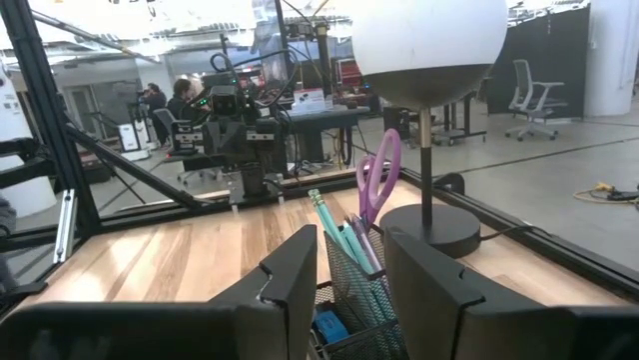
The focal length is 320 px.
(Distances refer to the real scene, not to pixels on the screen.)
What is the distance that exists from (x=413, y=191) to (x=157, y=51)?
14.398ft

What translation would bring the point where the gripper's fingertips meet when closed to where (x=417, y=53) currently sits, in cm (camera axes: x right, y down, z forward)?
(10.1, -16.5, 25.9)

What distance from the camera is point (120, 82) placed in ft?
13.63

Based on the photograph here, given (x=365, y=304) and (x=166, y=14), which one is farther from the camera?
(x=166, y=14)

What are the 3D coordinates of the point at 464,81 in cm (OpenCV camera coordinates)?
(17.6, -12.2, 39.2)

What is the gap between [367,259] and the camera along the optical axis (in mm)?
298

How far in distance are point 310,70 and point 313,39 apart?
203 millimetres

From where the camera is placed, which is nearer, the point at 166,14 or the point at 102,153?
the point at 102,153

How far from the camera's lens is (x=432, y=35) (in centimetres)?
36.0

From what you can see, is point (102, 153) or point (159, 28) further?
point (159, 28)

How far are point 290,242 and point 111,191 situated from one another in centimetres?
449.3

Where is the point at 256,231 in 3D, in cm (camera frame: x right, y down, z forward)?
(-12.2, 9.4, 61.6)

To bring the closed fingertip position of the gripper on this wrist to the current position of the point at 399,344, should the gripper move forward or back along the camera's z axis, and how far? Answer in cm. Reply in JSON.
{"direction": "forward", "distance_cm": 17.2}

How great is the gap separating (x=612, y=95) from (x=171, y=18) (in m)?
5.76

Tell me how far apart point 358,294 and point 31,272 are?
60.1 cm

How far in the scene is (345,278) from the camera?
1.030ft

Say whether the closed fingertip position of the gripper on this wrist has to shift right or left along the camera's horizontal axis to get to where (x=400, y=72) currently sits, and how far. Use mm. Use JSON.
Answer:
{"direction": "right", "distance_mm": 86}

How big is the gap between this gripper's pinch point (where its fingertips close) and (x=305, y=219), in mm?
538

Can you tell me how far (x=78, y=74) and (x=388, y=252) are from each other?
5241 millimetres

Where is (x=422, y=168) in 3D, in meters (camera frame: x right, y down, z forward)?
(0.154, -0.020, 0.486)

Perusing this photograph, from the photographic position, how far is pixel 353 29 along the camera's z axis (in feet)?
1.44

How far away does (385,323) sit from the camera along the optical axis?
0.27 metres

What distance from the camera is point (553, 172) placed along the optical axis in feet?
10.48

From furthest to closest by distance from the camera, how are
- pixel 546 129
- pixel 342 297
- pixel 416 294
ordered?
pixel 546 129 > pixel 342 297 > pixel 416 294

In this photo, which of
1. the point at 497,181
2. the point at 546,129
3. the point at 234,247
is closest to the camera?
the point at 234,247

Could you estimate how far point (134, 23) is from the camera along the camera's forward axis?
3.93 metres

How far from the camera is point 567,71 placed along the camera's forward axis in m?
4.29
